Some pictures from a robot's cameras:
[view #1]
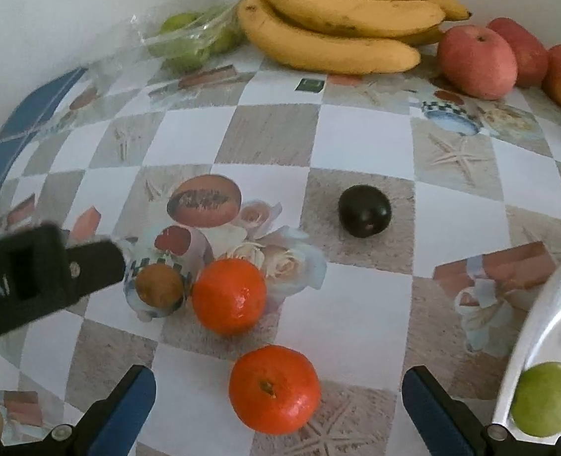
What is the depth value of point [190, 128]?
Somewhere near 23.2 centimetres.
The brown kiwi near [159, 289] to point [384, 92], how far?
Approximately 21.7 centimetres.
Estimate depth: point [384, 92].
Its depth is about 22.1 centimetres.
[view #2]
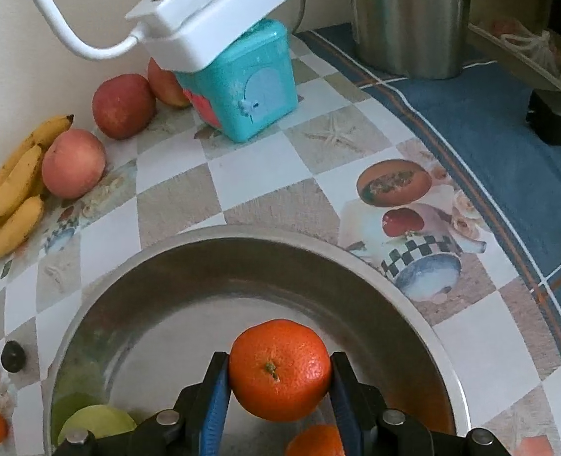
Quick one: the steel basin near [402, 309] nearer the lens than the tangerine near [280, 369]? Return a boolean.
False
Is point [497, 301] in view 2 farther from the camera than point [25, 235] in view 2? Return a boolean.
False
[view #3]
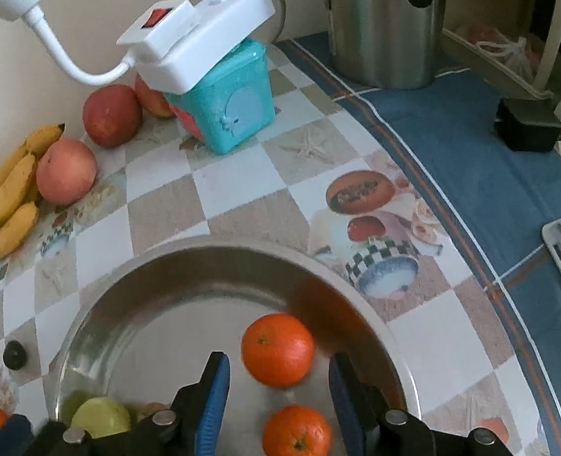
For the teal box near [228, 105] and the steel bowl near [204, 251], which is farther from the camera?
The teal box is the farther one.
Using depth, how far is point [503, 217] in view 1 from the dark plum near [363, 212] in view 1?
Just about 10.0 centimetres.
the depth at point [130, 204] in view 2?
I'd say 23.9 centimetres.
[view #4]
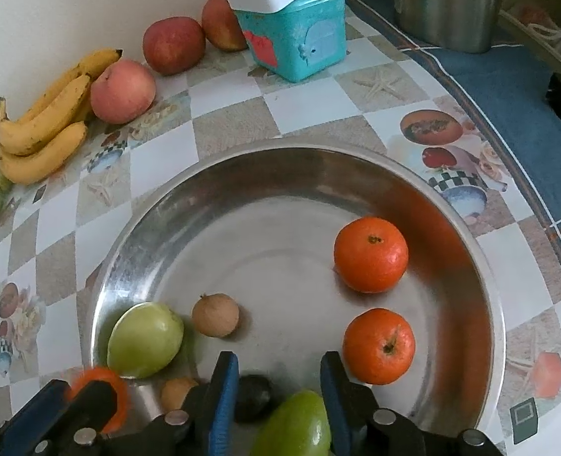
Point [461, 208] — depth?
I'd estimate 17.6 centimetres.
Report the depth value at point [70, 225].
24.2 centimetres, roughly.
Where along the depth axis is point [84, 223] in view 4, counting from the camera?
23.8 centimetres or so.
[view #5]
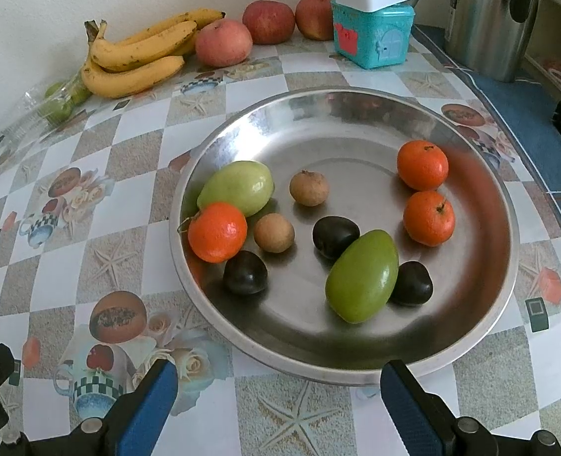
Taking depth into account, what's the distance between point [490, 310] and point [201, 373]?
roughly 17.5 centimetres
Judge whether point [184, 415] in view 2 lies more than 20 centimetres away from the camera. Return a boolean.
False
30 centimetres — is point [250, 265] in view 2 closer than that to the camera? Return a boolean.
True
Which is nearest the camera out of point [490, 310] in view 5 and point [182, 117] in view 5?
That's point [490, 310] in view 5.
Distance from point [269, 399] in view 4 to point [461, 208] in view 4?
I get 16.6 centimetres.
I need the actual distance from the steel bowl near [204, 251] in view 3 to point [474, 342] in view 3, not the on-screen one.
Just about 18.0 centimetres.
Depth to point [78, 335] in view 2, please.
Somewhere near 14.9 centimetres.
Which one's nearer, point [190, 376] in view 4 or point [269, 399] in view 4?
Point [269, 399] in view 4, it seems.
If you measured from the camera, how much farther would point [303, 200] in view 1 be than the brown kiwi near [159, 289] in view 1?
Estimated 3.4 centimetres.
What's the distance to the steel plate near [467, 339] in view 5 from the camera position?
12.9 centimetres from the camera.
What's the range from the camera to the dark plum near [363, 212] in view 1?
That's 15.1 centimetres.
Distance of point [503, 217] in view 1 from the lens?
Estimated at 15.8 centimetres.
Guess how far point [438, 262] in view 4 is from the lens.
Point [438, 262] in view 4 sits about 15.0 centimetres away.
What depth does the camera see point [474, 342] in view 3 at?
It's 15.3 centimetres away.
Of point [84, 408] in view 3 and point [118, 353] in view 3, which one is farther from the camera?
Point [118, 353] in view 3 sits farther back.
